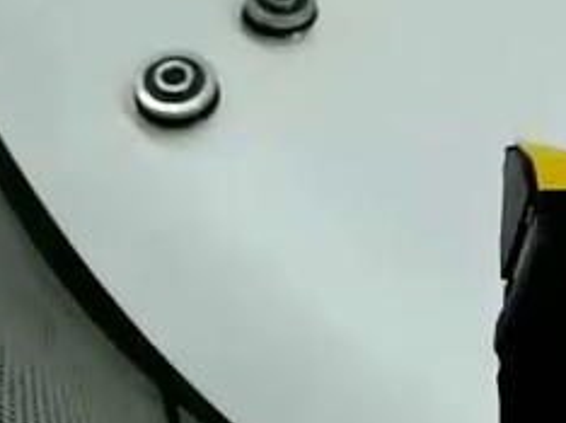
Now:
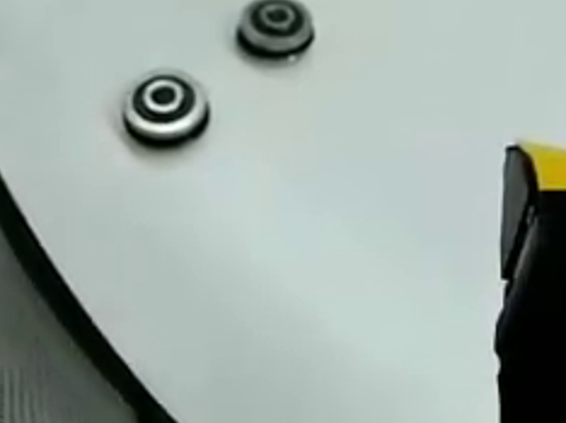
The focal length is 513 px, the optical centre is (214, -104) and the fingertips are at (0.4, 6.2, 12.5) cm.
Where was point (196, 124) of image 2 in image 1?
[206, 104]
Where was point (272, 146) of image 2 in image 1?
[278, 126]
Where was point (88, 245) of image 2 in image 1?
[105, 229]
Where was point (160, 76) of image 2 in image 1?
[170, 56]
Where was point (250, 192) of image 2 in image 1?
[261, 169]
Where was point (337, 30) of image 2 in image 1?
[338, 10]
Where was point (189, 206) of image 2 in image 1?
[201, 190]
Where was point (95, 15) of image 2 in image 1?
[99, 0]
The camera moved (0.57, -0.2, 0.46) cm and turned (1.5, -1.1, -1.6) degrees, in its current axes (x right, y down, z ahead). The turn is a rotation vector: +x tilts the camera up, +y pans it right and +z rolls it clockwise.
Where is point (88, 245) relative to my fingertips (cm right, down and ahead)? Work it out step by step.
Match in image 1: (105, 229)
Lens distortion: too large to triangulate
Depth by eye ≈ 18.2 cm
Right of the camera ≈ -5.5 cm
Down from the camera ≈ 15.2 cm
From the fingertips = (right, down, depth) - fingertips = (-5.5, 15.2, 18.2) - (0.4, 6.2, 12.5) = (-5.9, 9.0, 5.7) cm
Would closing now pinch that exact spot? no
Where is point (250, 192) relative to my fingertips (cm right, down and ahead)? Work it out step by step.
Match in image 1: (261, 169)
Lens distortion: too large to triangulate
Depth by eye ≈ 20.9 cm
Right of the camera ≈ 1.7 cm
Down from the camera ≈ 13.7 cm
From the fingertips = (right, down, depth) - fingertips = (1.7, 13.7, 20.9) - (0.4, 6.2, 12.5) = (1.3, 7.5, 8.4) cm
Would closing now pinch that exact spot? no
